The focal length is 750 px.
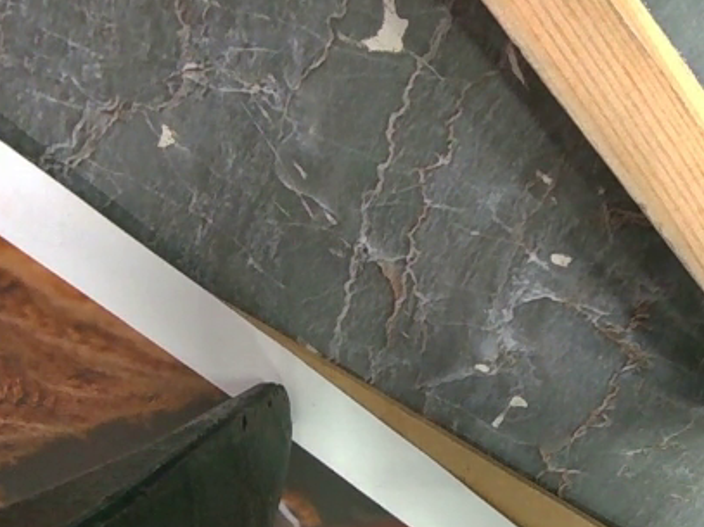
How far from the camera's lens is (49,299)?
0.161m

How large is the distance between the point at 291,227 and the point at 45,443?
0.073 metres

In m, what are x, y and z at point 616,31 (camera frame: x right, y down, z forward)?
(0.041, -0.036, 0.112)

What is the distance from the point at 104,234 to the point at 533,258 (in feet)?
0.268

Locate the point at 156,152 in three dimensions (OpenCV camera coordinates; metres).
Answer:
(-0.035, -0.020, 0.151)

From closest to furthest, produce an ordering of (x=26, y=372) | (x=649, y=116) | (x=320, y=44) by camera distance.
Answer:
(x=649, y=116)
(x=320, y=44)
(x=26, y=372)

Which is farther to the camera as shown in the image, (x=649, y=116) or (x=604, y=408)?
(x=604, y=408)

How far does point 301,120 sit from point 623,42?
0.195ft

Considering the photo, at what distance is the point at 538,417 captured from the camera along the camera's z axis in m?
0.148

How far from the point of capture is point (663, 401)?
14.1cm

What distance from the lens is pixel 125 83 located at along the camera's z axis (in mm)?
148

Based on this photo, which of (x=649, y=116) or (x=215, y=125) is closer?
(x=649, y=116)

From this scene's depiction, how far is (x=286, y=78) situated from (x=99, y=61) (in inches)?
1.34

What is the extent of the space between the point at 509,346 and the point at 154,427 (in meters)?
0.076

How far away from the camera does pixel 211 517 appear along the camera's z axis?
11.4 cm

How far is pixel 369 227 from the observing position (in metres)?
0.145

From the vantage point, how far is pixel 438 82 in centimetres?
13.5

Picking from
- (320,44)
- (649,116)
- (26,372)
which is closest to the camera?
(649,116)

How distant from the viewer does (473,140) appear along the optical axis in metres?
0.136

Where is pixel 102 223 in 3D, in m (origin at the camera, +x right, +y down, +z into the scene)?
(-0.046, -0.007, 0.154)

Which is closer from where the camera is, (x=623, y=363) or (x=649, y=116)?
(x=649, y=116)

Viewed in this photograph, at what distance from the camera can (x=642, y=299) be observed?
5.37 inches
